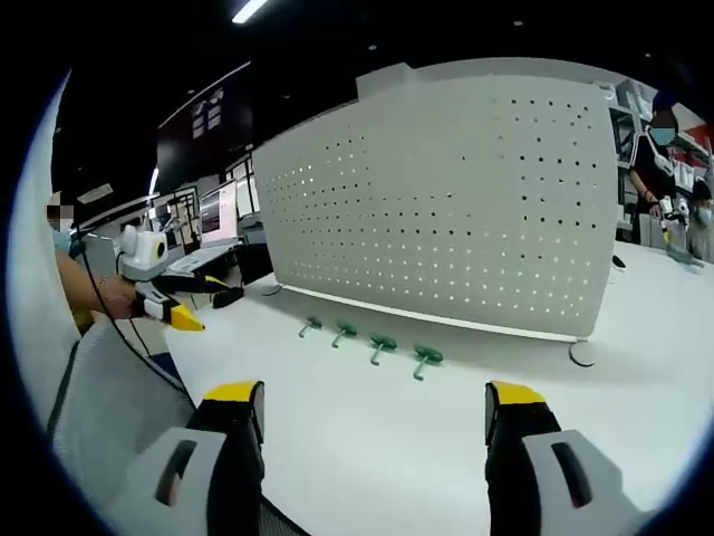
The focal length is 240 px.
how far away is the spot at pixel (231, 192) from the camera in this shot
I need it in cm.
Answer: 73.7
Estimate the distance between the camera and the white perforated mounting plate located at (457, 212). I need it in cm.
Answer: 30.1
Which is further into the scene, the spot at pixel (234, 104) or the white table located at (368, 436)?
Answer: spot at pixel (234, 104)
